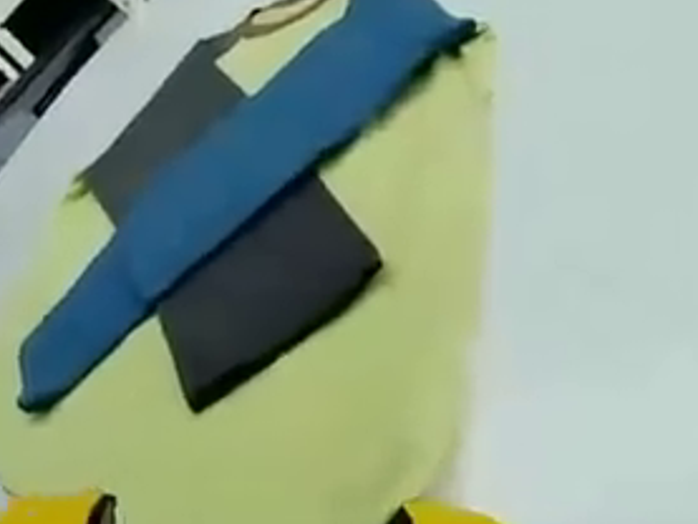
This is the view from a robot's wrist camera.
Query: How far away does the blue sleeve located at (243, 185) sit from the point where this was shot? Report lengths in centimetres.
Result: 26.7 centimetres
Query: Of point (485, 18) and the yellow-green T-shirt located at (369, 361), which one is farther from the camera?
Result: Point (485, 18)
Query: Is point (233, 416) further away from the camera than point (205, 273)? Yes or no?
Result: No
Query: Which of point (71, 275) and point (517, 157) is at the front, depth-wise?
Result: Point (517, 157)
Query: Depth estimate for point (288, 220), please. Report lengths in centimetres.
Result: 23.6 centimetres
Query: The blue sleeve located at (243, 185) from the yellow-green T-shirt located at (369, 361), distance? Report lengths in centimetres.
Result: 13.5 centimetres
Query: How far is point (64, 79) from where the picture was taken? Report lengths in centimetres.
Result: 223.1 centimetres
